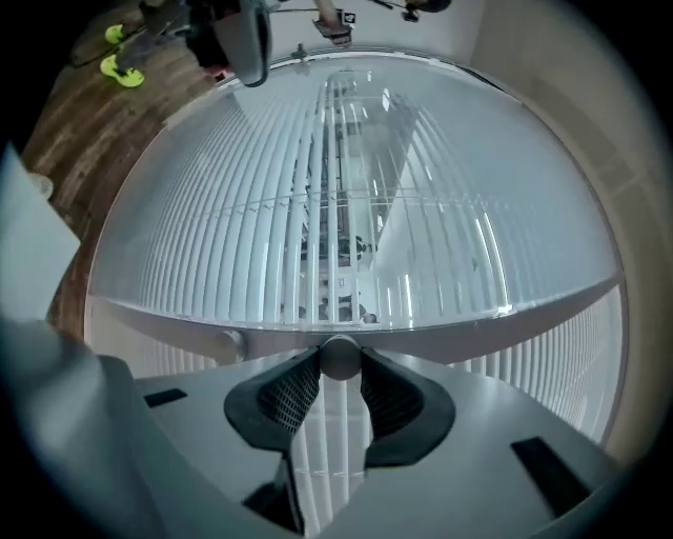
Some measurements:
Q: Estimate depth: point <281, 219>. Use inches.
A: 6.8 inches
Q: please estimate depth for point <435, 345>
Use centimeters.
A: 10.8 centimeters
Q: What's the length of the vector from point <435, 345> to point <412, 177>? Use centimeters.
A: 20.1 centimeters
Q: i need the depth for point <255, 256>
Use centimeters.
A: 16.1 centimeters
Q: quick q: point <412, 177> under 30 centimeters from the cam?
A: Yep
